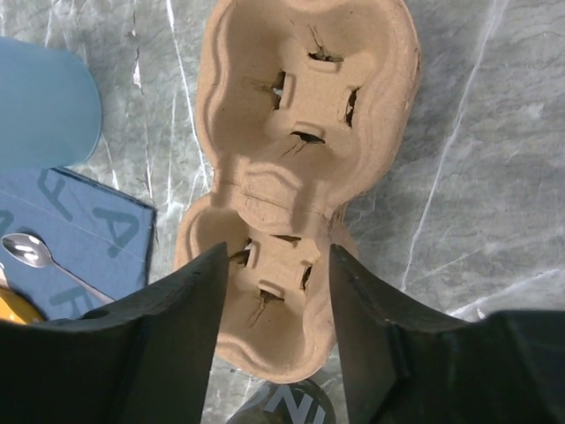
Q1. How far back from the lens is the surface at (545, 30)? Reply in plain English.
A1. From the viewpoint of this photo, the surface at (545, 30) is 7 in away.

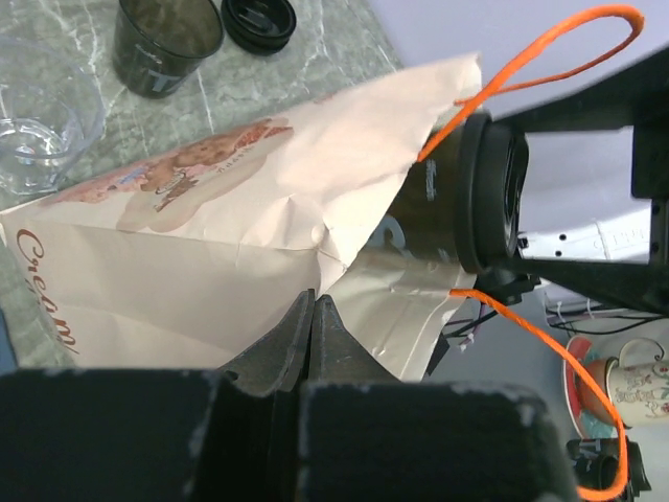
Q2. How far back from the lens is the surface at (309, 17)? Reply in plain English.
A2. From the viewpoint of this photo, the surface at (309, 17) is 24 in away.

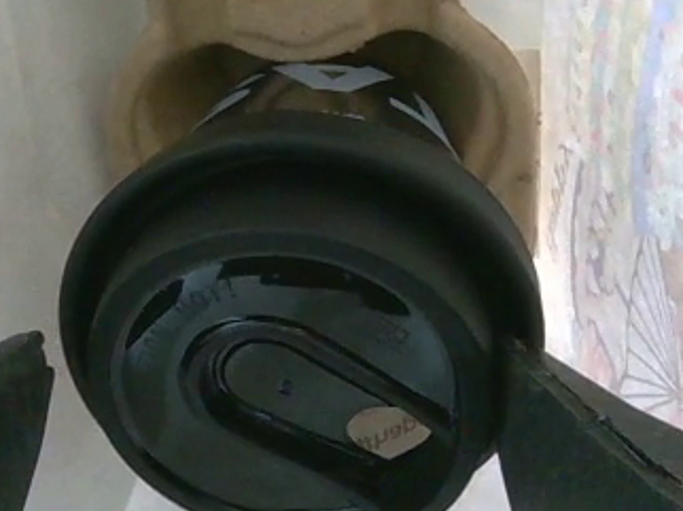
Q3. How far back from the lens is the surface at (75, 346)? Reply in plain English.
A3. From the viewpoint of this photo, the surface at (75, 346) is 6 in away.

